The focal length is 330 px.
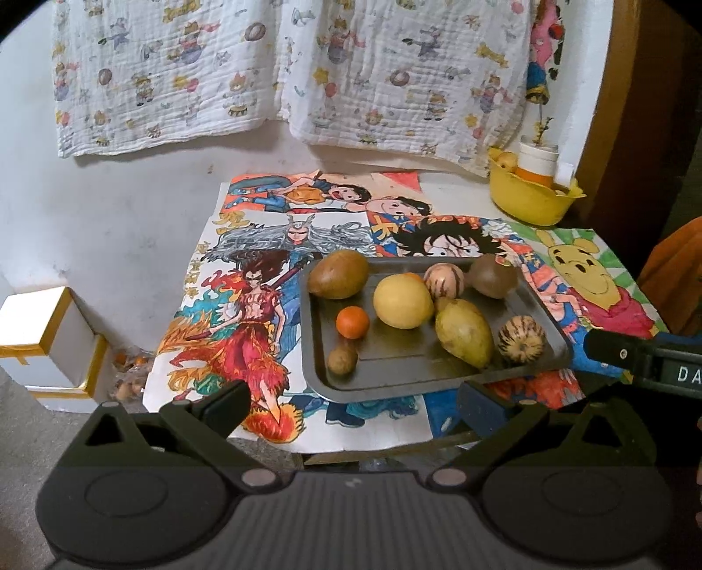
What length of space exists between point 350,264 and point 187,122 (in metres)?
0.44

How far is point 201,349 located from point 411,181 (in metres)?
0.52

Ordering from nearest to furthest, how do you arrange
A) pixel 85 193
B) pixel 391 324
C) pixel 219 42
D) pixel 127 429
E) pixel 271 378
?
pixel 127 429, pixel 271 378, pixel 391 324, pixel 219 42, pixel 85 193

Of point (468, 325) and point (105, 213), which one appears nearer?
point (468, 325)

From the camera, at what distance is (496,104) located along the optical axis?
1.662 feet

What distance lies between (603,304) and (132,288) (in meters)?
1.06

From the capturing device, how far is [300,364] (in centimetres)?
30.8

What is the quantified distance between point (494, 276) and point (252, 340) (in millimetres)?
292

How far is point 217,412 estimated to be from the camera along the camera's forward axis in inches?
4.14

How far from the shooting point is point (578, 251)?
51.7cm

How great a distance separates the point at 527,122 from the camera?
554mm

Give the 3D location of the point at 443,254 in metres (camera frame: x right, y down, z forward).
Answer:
(0.131, -0.074, 0.462)

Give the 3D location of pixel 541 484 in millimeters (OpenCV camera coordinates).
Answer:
(38, 36, 50)

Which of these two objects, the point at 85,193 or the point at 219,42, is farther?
the point at 85,193

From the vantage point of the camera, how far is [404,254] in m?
0.46

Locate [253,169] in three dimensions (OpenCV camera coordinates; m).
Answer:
(-0.200, -0.269, 0.587)

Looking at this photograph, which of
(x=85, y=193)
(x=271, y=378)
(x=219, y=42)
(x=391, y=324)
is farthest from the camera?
(x=85, y=193)

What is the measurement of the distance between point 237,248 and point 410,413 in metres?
0.30

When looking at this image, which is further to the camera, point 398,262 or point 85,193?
point 85,193

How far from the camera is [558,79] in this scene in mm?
481

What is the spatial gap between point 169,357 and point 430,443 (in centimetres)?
25.3

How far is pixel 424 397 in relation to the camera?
28.3cm

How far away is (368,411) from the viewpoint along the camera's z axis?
27.3 cm
